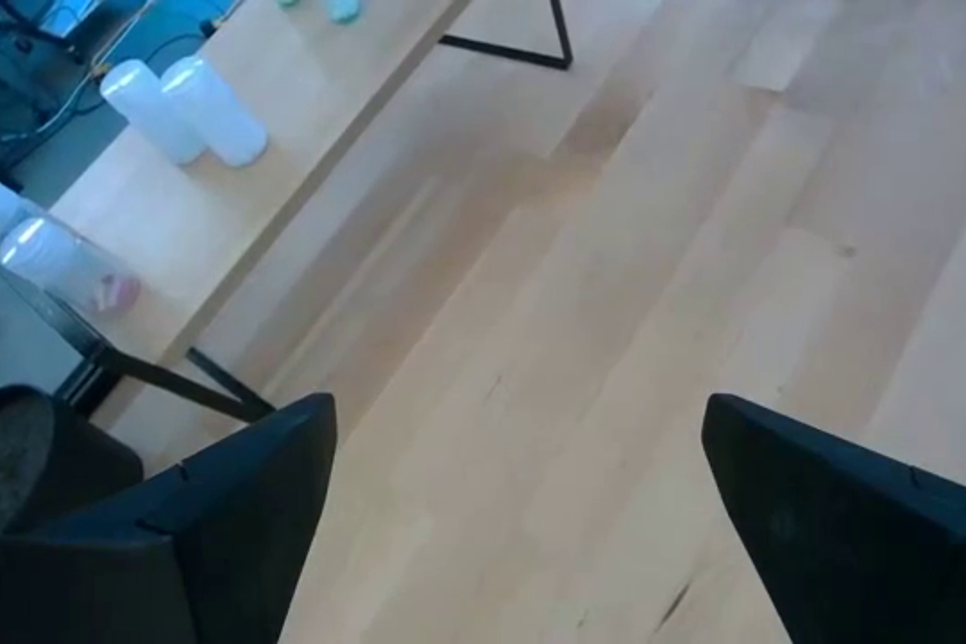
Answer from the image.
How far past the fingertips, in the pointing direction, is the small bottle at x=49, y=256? About 20.4 centimetres, forward only.
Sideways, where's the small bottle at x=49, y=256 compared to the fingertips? That's 23.3 centimetres left.
